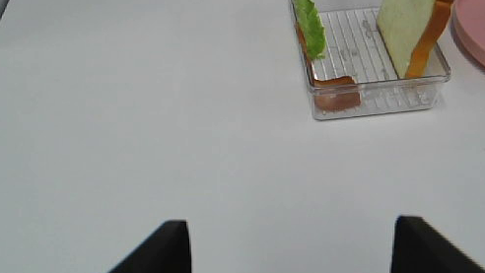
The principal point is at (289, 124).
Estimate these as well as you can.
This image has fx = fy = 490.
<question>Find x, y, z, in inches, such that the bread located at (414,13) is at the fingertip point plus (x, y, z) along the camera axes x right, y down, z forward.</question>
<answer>(4.8, -5.5, 13.8)</answer>
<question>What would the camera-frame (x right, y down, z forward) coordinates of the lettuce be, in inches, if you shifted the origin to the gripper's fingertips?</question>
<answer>(0.8, -5.3, 14.4)</answer>
